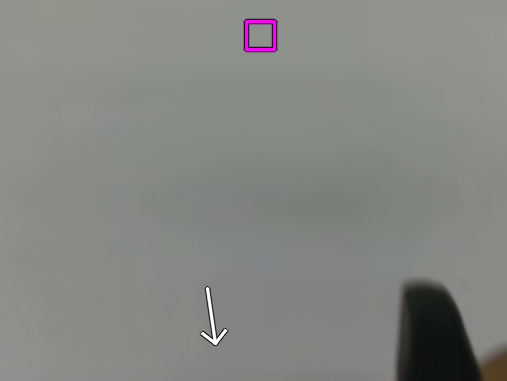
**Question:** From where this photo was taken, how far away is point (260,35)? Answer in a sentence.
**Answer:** The camera is 56.0 cm from point (260,35).

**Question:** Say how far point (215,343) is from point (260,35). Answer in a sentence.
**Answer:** That's roughly 24.0 cm.

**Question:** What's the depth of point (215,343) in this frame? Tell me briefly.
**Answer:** Close to 47.0 cm.

